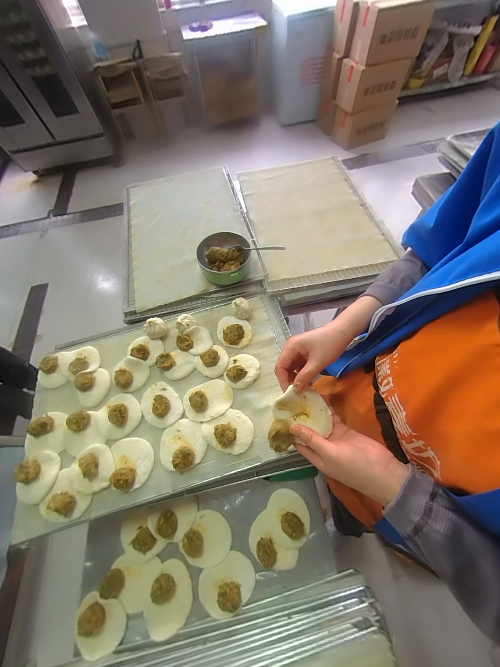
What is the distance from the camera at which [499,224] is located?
184 mm

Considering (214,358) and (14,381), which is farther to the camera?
(14,381)

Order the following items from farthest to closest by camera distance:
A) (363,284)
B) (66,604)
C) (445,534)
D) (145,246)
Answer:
(66,604) → (145,246) → (363,284) → (445,534)

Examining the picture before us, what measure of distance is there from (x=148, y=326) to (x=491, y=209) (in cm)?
59.5

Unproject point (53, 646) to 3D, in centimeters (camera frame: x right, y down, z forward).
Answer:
(-81.8, 129.8, 95.1)

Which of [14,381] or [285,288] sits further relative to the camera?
[14,381]

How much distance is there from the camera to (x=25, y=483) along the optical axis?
0.45 m

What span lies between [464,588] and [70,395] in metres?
0.72

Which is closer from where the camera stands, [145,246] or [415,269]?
[415,269]

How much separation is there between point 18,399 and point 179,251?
1.25 m

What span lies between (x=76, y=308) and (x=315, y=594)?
7.027 feet

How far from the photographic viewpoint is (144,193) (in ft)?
2.85

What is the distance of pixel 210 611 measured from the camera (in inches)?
16.58

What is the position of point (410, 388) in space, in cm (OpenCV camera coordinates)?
(18.3, 6.3, 26.1)

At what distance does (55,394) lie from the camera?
0.55 metres

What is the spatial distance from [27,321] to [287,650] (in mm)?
2323

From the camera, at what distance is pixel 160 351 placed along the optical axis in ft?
1.87

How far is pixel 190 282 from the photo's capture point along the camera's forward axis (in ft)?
2.12

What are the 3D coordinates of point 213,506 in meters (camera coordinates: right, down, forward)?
(-0.079, 0.375, 0.495)

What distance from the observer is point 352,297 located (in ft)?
2.32

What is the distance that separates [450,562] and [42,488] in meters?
0.64

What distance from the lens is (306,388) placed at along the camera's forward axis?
1.090 feet

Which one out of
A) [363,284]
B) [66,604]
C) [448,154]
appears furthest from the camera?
[66,604]
